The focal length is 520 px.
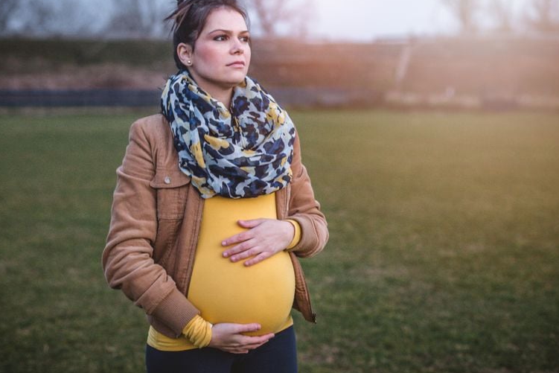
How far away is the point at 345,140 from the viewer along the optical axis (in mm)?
15687

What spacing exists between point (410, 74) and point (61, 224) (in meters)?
33.4

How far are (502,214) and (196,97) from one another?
6.61 meters

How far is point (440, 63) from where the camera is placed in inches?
1416

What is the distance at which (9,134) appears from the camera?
16796 millimetres

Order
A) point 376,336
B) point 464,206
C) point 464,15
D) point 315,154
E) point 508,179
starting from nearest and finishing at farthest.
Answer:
1. point 376,336
2. point 464,206
3. point 508,179
4. point 315,154
5. point 464,15

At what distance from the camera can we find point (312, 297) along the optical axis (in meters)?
4.65

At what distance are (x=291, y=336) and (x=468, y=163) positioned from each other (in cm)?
1067

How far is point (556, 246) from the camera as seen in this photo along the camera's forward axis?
234 inches

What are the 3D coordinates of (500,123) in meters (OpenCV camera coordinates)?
(8.61, -2.44, 20.25)

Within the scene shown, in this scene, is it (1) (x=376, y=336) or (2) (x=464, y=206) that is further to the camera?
(2) (x=464, y=206)

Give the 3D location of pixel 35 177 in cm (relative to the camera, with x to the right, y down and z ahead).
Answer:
(-468, -17, 1000)

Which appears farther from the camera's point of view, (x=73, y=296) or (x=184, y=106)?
(x=73, y=296)

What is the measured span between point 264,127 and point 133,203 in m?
0.51

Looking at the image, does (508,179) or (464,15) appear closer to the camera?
(508,179)

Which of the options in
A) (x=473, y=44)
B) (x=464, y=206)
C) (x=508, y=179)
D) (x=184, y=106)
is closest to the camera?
(x=184, y=106)

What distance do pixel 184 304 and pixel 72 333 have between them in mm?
2736

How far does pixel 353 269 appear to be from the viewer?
17.6 ft

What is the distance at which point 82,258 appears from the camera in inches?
223

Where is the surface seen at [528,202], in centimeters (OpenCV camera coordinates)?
(385, 24, 805)

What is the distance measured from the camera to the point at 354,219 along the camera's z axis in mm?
7192

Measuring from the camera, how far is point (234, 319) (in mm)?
1794

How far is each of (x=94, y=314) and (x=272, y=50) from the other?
36229 mm
